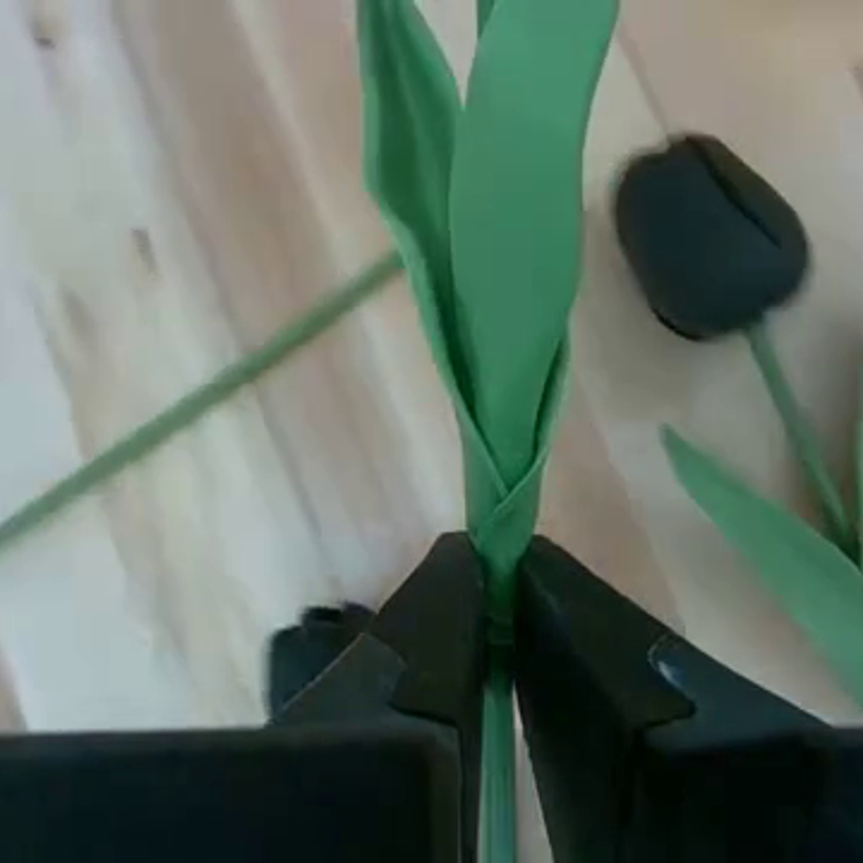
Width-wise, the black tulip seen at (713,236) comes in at 0.032m.
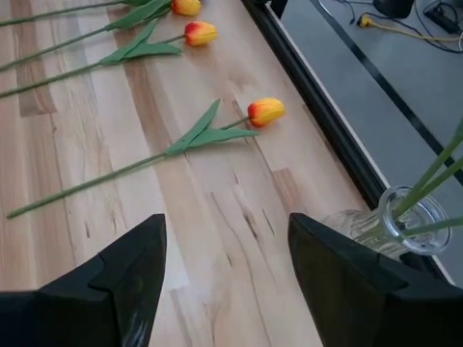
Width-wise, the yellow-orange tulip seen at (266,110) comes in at 0.030m.
